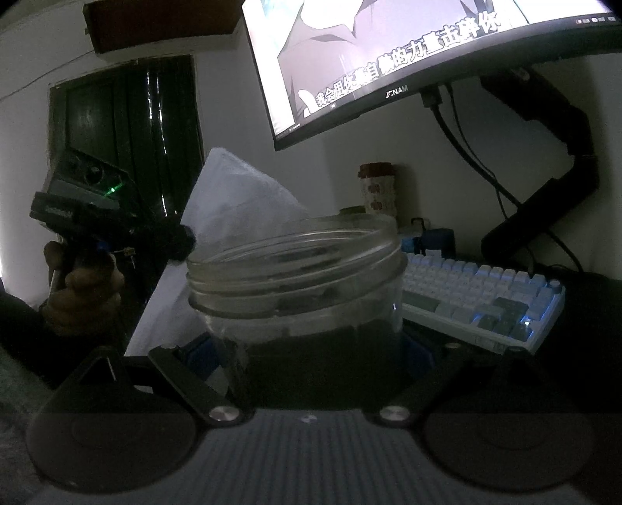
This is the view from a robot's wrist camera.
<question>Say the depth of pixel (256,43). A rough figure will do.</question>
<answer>450 mm</answer>
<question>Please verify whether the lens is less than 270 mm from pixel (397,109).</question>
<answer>no</answer>
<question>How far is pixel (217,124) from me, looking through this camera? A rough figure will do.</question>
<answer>1303 mm</answer>
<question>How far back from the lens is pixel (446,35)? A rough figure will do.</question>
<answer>183 mm</answer>
